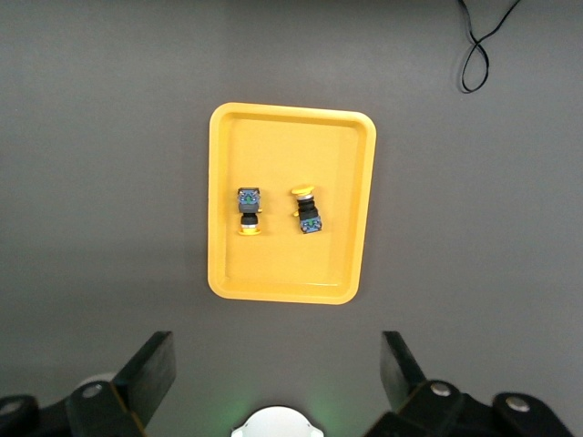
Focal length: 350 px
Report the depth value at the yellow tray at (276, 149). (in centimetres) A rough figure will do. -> 59
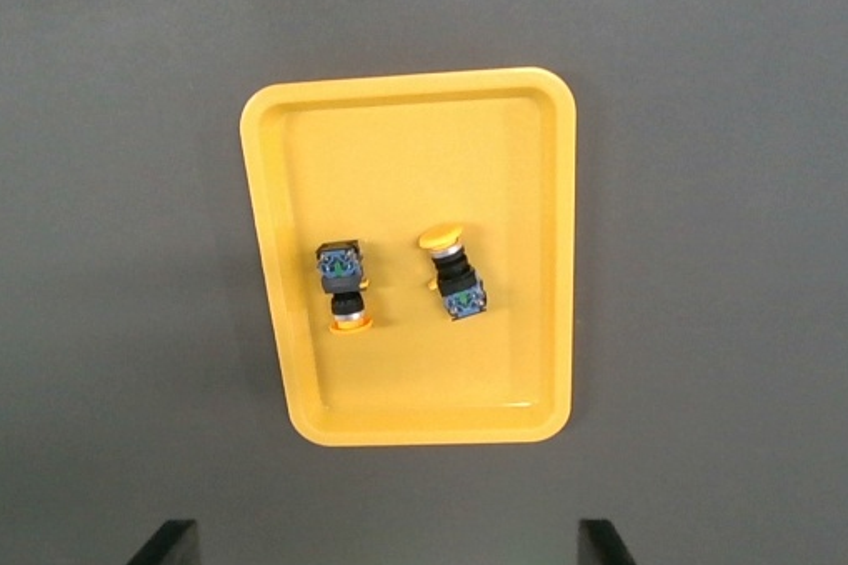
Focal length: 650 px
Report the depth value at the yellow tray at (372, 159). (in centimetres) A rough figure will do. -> 55
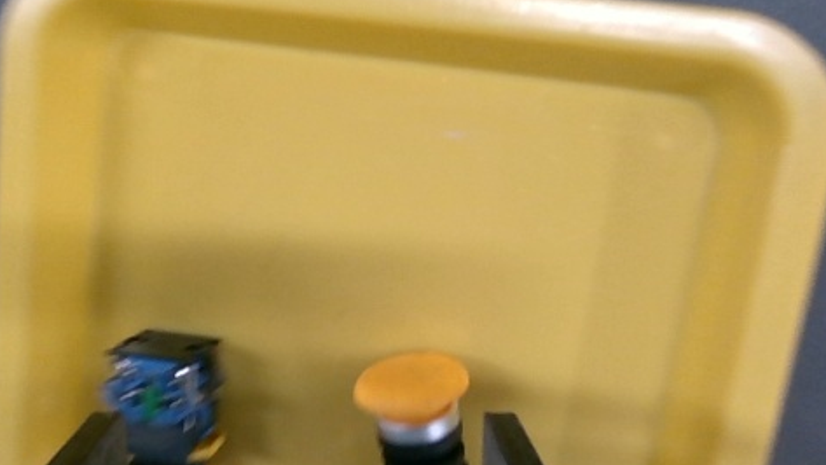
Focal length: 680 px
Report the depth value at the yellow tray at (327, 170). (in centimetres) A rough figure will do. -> 25
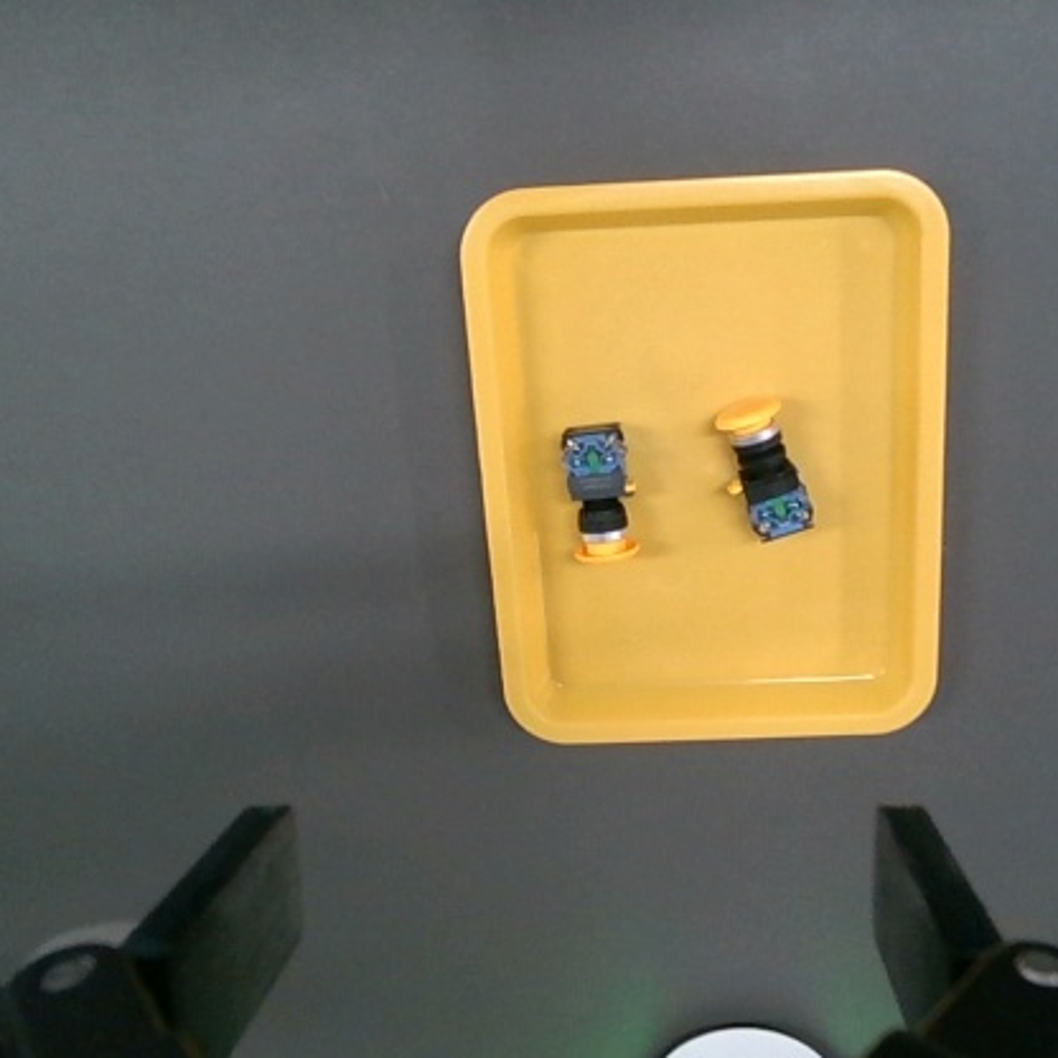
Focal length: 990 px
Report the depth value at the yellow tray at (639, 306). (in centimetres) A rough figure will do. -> 57
